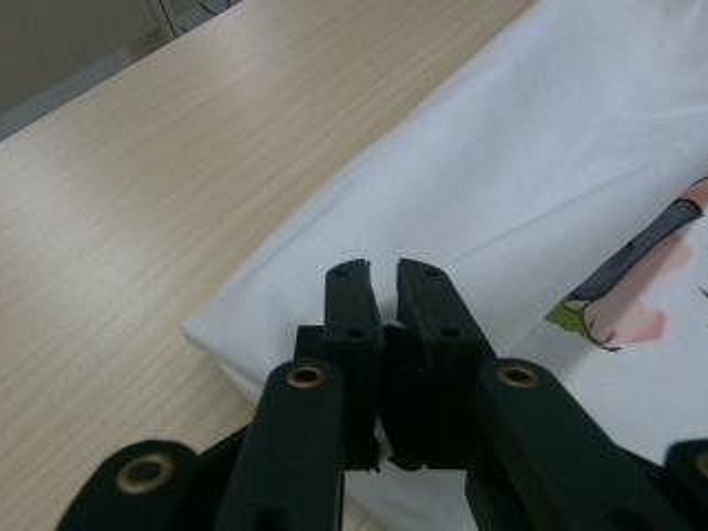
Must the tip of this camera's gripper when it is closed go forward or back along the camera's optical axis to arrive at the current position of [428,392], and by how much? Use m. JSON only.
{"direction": "back", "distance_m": 0.032}

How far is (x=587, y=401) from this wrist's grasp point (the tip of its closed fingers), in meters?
0.077

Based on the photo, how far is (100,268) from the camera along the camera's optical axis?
230 millimetres

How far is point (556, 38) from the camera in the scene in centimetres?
22.4

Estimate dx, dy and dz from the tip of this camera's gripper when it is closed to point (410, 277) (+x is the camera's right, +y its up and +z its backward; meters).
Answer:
(0.005, 0.004, 0.008)

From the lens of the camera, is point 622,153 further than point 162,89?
No

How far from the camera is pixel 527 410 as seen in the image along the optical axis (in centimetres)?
6.4

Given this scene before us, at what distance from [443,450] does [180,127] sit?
0.283 m

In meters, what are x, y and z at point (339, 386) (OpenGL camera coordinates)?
(-0.002, -0.018, -0.070)

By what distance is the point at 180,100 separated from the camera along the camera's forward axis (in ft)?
1.077

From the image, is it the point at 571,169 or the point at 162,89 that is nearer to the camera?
the point at 571,169

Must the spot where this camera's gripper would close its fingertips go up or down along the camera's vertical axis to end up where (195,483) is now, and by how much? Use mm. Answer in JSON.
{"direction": "down", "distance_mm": 20}

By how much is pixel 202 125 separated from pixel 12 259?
0.434 ft

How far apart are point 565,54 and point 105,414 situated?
0.816ft

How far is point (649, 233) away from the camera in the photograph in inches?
7.06

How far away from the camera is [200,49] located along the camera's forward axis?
379 millimetres

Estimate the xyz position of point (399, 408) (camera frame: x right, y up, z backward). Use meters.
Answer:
(0.008, -0.024, -0.082)

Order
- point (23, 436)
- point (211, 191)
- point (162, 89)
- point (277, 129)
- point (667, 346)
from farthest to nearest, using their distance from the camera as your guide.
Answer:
point (162, 89) → point (277, 129) → point (211, 191) → point (23, 436) → point (667, 346)

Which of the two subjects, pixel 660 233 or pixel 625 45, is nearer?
pixel 660 233

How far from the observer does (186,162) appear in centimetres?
27.5

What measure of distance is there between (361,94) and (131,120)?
16.1cm

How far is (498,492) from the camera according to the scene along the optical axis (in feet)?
0.224

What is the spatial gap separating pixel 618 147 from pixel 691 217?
37mm

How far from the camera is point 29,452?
17.1 cm

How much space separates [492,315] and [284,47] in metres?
0.293

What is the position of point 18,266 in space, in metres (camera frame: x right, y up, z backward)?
(-0.175, -0.001, -0.243)

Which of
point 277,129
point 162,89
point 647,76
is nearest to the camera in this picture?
point 647,76
